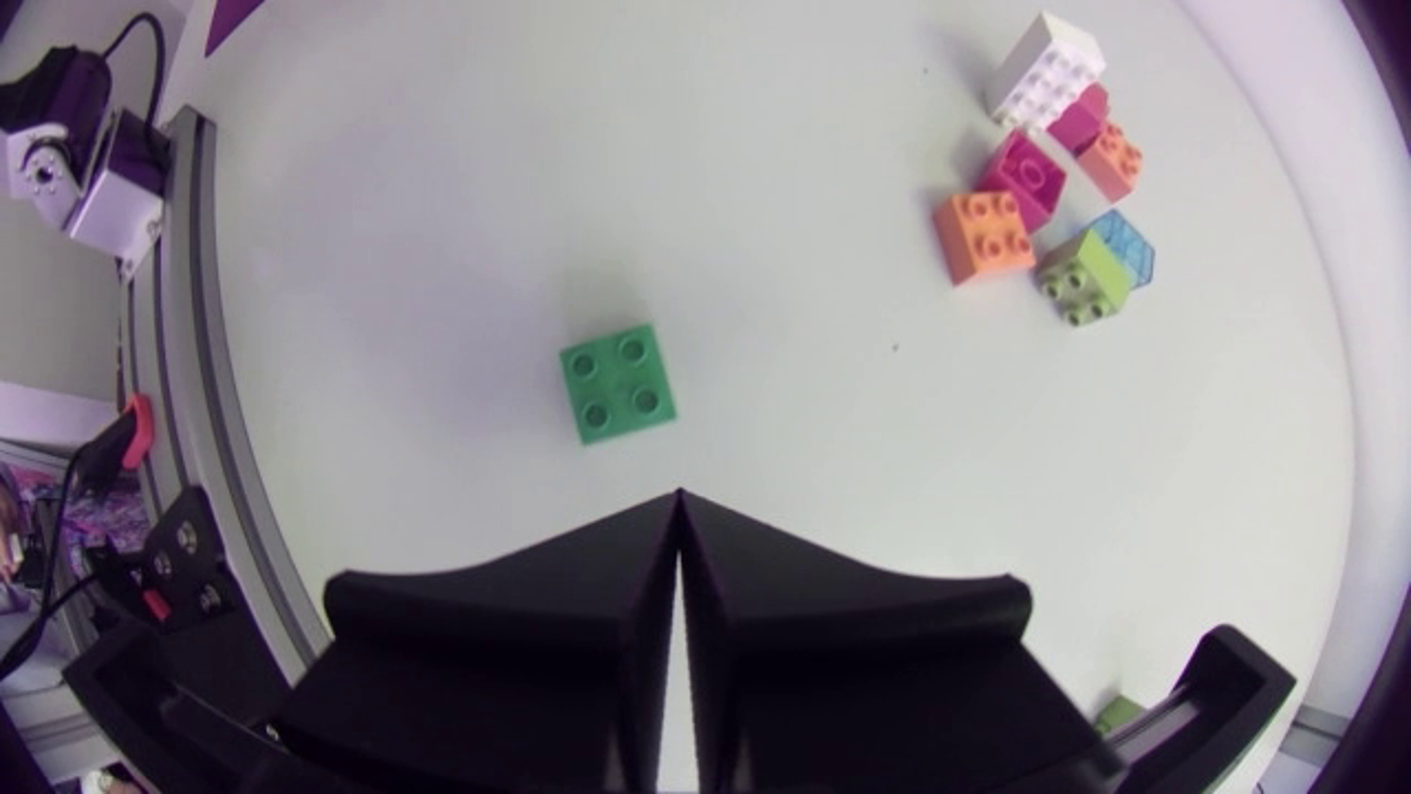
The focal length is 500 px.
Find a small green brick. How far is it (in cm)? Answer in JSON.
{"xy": [618, 380], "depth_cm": 15.5}
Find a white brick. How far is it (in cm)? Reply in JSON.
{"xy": [1048, 65], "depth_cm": 13.7}
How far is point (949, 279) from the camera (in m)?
0.176
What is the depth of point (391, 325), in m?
0.180
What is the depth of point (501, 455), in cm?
17.2
